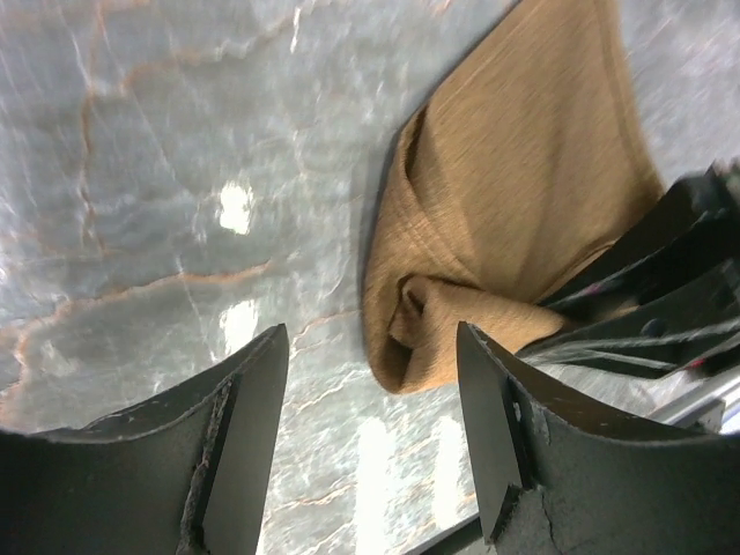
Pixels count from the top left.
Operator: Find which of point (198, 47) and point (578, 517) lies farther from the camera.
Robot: point (198, 47)
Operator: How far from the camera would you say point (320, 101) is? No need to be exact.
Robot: about 171 millimetres
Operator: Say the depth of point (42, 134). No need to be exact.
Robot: about 126 millimetres
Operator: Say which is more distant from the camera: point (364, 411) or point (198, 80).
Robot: point (364, 411)
